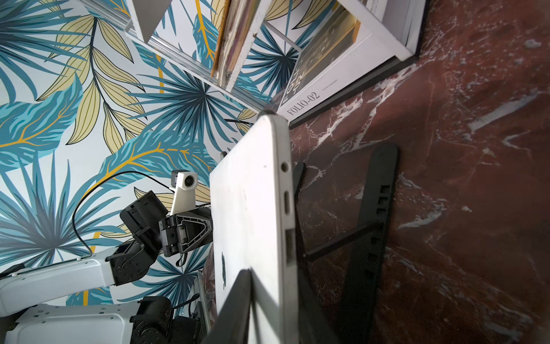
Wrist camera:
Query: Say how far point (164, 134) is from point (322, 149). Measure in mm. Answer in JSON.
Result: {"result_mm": 694}
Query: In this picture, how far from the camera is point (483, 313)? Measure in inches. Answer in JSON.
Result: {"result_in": 4.3}
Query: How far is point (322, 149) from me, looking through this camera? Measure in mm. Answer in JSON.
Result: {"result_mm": 320}
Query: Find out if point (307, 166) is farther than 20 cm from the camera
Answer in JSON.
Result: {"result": true}
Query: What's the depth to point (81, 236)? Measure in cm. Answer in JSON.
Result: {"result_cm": 64.5}
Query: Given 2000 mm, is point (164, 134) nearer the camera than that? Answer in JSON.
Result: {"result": true}
